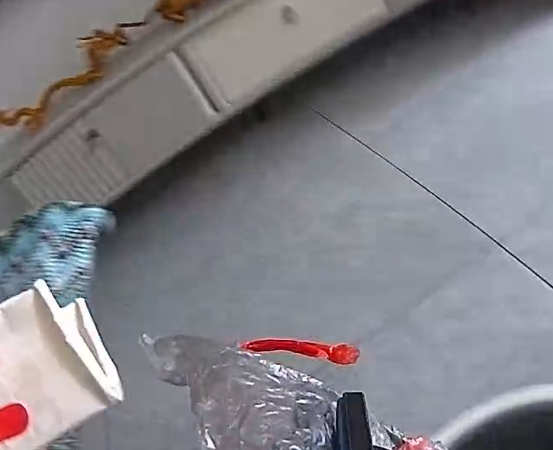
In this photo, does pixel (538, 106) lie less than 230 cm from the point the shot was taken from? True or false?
True.
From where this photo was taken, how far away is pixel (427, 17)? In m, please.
1.644
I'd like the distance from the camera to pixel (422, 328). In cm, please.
76.4
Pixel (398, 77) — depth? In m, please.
1.411
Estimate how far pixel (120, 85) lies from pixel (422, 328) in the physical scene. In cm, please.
101.3
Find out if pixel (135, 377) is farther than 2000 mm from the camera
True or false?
False.
